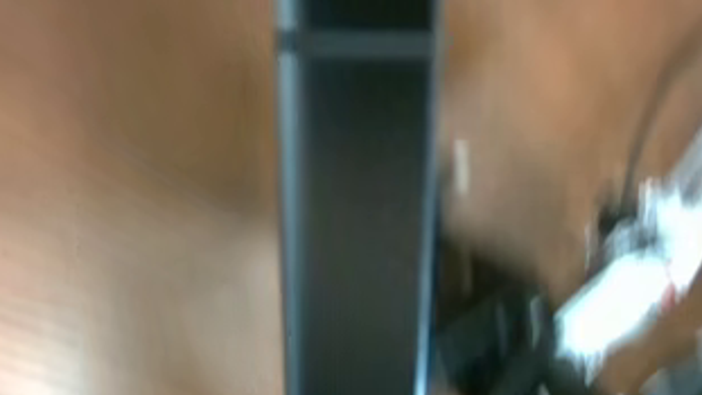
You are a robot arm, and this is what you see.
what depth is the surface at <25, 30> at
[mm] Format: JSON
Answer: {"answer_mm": 247}
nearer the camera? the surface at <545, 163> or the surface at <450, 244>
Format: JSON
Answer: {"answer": "surface at <450, 244>"}
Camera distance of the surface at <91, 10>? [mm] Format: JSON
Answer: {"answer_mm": 255}
